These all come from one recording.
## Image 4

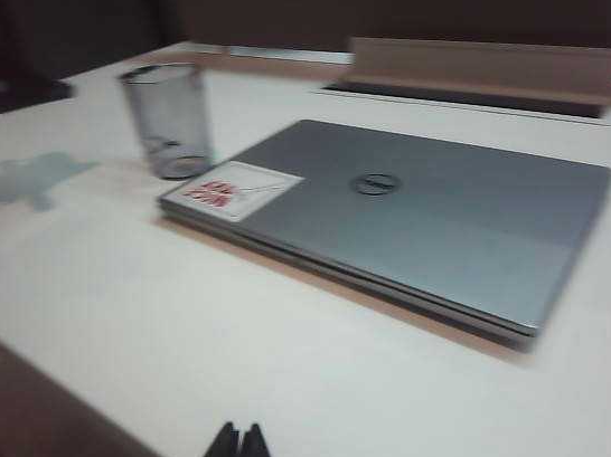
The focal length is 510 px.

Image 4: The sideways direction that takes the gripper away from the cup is right.
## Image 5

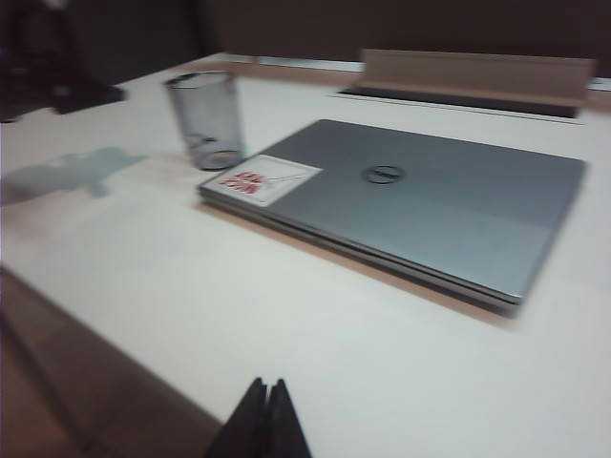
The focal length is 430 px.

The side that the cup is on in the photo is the left.
